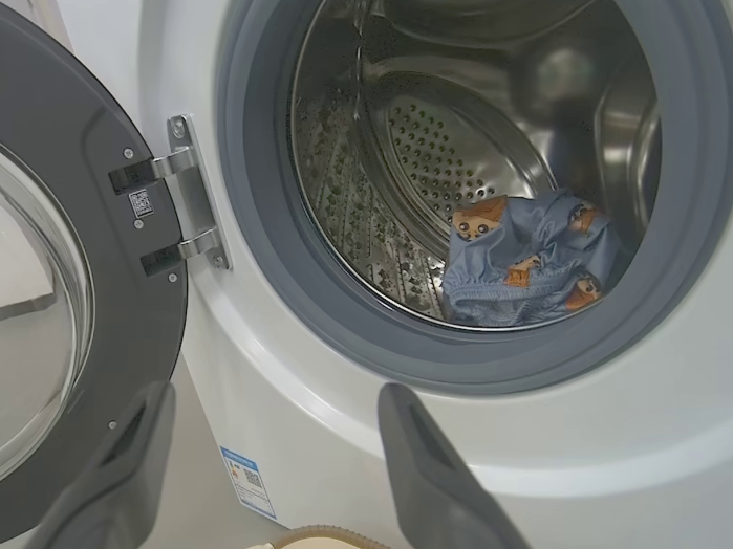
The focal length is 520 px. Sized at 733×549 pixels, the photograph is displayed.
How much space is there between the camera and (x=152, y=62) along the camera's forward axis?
0.383 meters

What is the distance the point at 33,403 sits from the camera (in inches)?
14.16

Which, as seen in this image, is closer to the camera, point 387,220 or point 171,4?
point 171,4

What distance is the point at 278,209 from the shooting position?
1.428ft

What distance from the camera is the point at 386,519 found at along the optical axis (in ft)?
1.555

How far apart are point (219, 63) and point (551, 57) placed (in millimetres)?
347

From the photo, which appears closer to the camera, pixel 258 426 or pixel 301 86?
pixel 301 86

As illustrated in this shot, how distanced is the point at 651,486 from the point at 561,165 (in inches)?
14.37

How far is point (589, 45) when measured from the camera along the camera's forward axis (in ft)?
1.761

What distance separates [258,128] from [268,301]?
148mm

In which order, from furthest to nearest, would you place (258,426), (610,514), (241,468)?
(241,468), (258,426), (610,514)

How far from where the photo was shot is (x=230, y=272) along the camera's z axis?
45.9cm

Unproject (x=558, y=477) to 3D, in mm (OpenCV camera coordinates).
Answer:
(129, 140, 371)

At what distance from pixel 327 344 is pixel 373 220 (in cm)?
22.9

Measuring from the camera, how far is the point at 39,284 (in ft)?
1.099

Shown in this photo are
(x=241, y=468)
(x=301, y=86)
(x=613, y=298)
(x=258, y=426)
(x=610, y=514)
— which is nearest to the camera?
(x=613, y=298)

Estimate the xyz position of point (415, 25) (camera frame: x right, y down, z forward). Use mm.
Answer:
(48, -260, 572)

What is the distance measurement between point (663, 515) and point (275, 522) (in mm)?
438

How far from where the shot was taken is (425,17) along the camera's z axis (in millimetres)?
565

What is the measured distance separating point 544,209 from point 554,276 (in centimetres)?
5.3

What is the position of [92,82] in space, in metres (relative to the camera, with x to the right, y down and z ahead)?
(-0.198, -0.142, 0.350)

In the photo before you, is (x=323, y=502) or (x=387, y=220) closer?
(x=323, y=502)

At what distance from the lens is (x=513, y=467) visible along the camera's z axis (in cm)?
39.3
